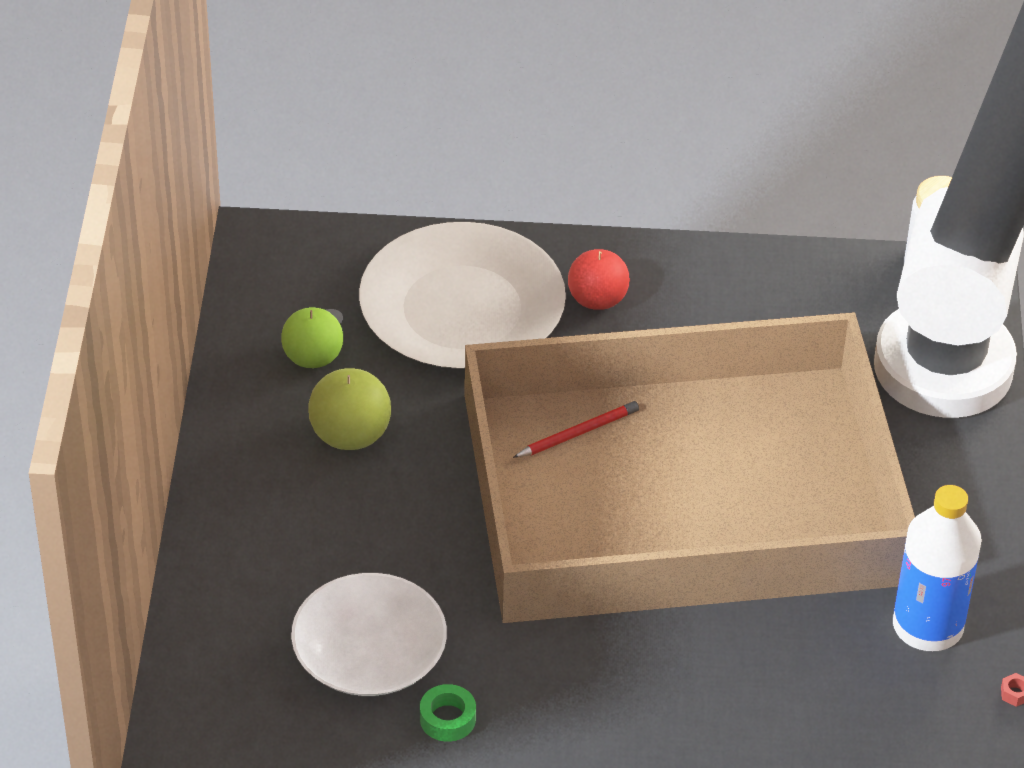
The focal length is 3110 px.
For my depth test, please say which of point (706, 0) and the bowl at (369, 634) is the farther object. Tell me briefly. I think point (706, 0).
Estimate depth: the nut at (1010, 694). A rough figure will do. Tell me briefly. Maybe 2.9 m.
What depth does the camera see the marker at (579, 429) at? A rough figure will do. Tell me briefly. The marker at (579, 429) sits about 3.1 m away.
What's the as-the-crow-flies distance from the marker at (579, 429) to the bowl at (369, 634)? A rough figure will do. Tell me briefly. Around 0.3 m, point to point.
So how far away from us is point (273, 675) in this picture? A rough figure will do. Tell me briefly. Around 2.9 m.
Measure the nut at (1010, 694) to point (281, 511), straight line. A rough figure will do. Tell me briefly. Straight line: 0.7 m.
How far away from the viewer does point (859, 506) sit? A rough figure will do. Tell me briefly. 3.1 m or so.
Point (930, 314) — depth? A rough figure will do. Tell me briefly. Looks like 3.1 m.
